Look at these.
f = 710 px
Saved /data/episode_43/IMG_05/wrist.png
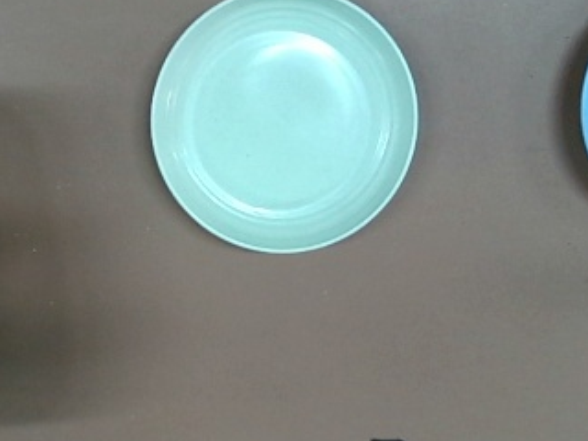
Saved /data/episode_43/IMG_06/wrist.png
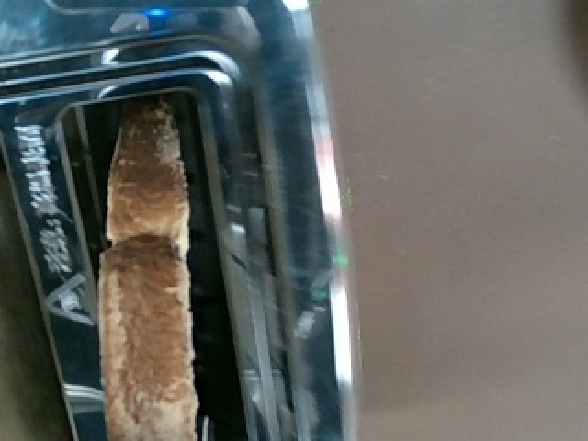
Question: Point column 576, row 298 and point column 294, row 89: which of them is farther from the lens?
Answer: Point column 576, row 298.

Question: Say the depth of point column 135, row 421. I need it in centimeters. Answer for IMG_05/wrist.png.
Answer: 59.0 cm.

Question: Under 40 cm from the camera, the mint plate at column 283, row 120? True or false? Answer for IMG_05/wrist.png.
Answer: False.

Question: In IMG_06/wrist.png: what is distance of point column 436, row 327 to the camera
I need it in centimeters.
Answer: 42.5 cm.

